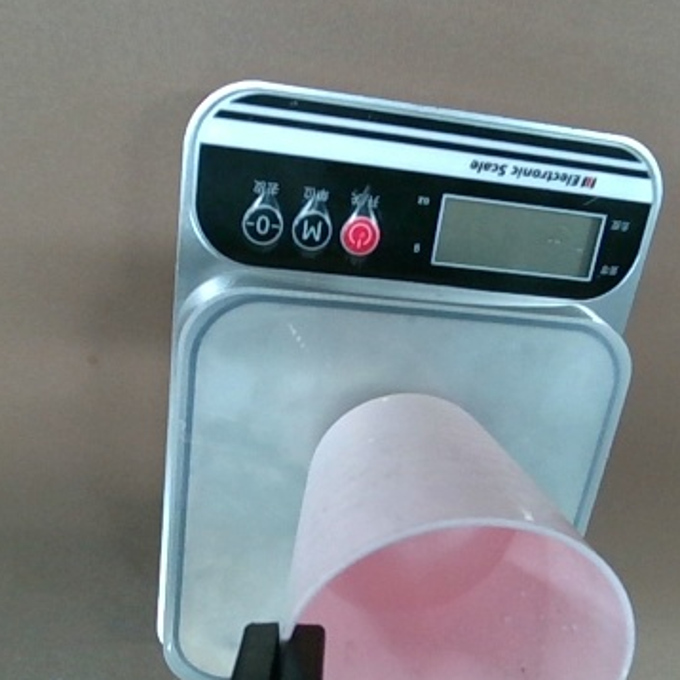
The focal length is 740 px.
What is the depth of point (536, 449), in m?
0.24
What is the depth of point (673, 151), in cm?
24.7
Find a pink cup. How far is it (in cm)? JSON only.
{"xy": [468, 610], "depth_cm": 20.6}
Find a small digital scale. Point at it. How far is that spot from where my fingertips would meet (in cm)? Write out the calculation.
Where the fingertips would meet: pixel (282, 670), depth ≈ 16.4 cm
Small digital scale: pixel (375, 249), depth ≈ 22.5 cm
Forward = object depth − fingertip depth = 22.5 − 16.4 = 6.1 cm
Right of the fingertips ≈ 2.4 cm
Down from the fingertips ≈ -10.6 cm
Distance = √(forward² + right² + down²) = √(6.1² + 2.4² + (-10.6)²) = 12.5 cm
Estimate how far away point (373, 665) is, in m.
0.19
